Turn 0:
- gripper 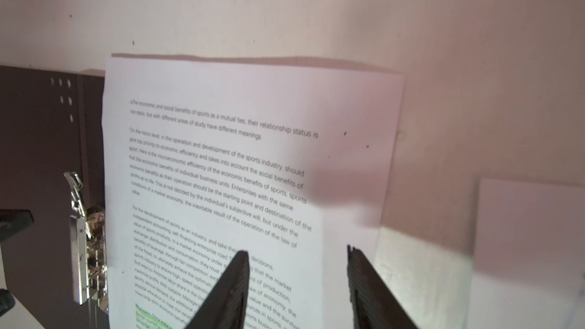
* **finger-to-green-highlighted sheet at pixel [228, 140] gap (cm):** 7.4
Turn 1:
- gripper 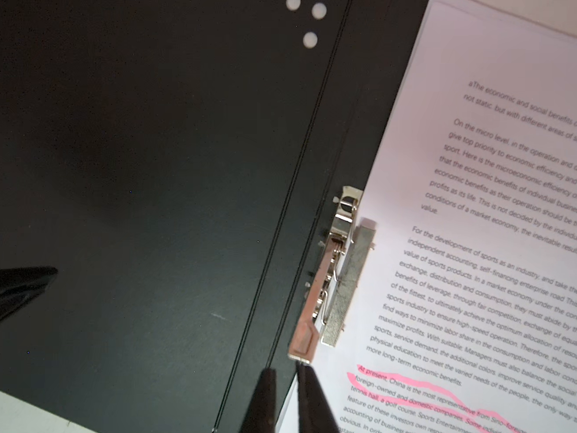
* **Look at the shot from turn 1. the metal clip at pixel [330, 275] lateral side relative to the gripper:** right
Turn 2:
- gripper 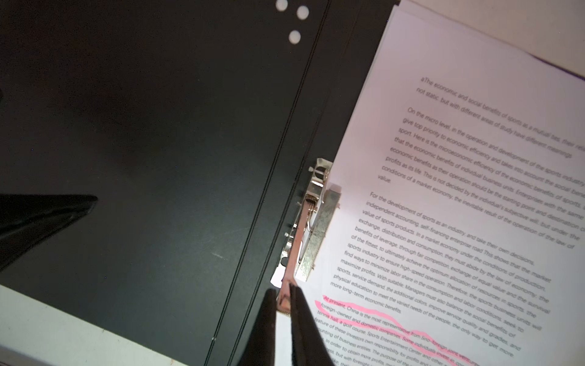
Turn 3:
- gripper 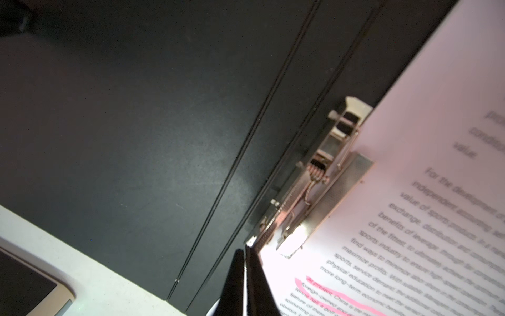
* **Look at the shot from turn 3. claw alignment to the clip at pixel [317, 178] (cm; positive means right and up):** 3.6, 4.1
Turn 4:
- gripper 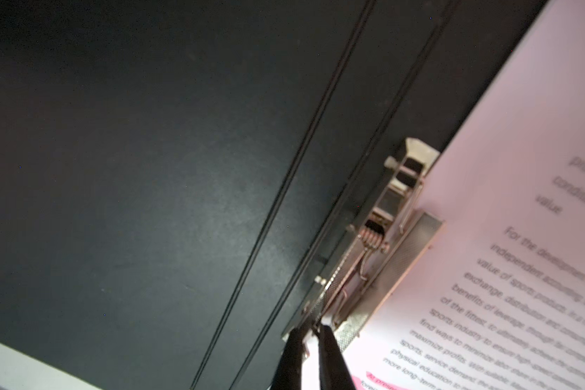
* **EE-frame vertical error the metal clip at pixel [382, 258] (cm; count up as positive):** 2.9
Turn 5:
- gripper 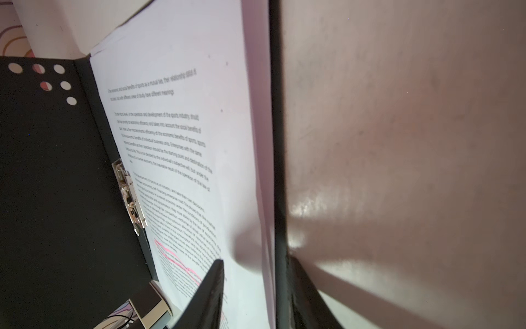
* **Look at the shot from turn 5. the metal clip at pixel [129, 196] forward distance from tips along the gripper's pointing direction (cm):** 12.8
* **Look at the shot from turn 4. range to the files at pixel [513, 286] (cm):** 9.0
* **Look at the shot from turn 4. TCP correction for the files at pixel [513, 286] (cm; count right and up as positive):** 7.9, 2.1
